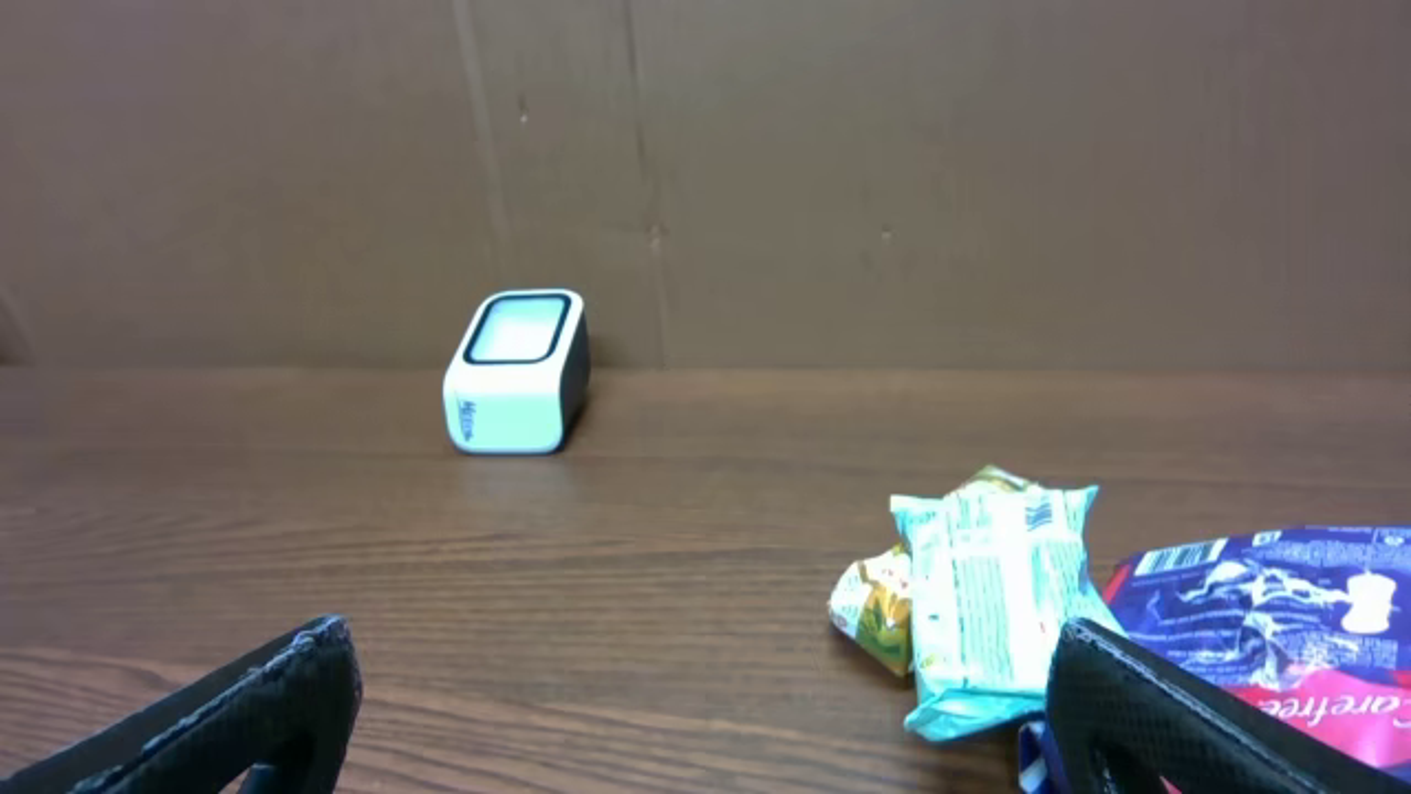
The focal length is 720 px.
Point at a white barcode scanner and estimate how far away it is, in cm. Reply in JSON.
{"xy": [516, 373], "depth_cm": 52.3}
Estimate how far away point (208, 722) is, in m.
0.07
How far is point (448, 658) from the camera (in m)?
0.35
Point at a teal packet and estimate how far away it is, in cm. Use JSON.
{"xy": [1002, 585], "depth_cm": 26.5}
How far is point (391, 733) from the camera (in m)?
0.32
